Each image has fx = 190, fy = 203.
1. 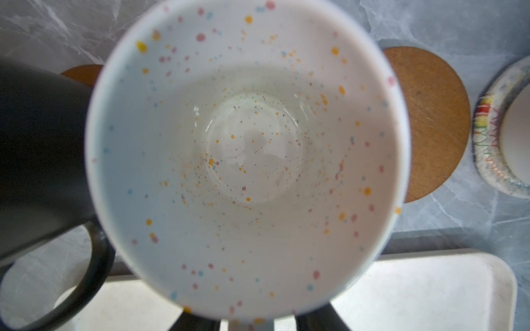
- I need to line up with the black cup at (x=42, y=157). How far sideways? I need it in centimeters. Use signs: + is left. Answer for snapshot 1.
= +7.4
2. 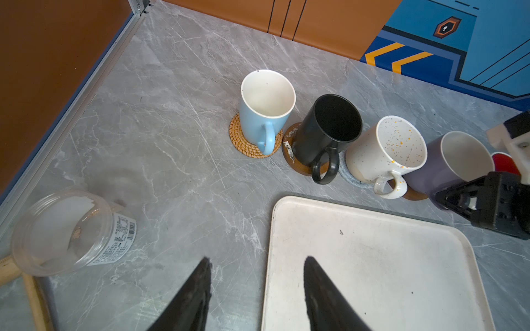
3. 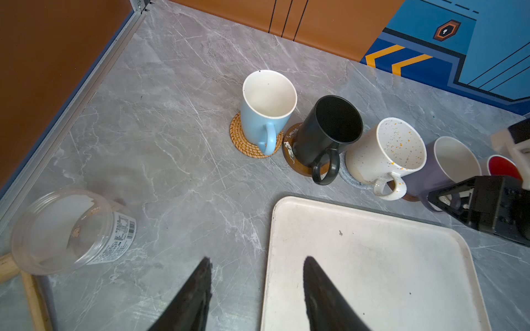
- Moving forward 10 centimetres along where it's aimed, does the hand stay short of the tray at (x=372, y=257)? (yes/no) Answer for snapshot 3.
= Yes
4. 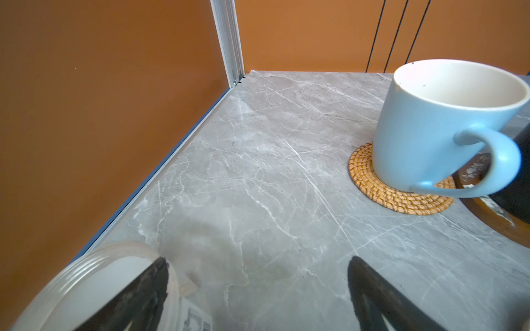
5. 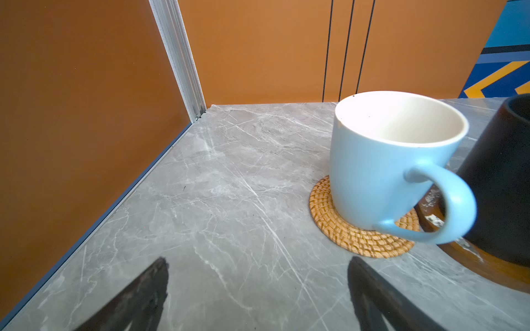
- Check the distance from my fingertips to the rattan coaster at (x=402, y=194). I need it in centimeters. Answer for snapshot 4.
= 19.3
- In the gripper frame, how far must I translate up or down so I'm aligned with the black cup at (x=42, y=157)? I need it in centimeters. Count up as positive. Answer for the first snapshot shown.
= +6.0
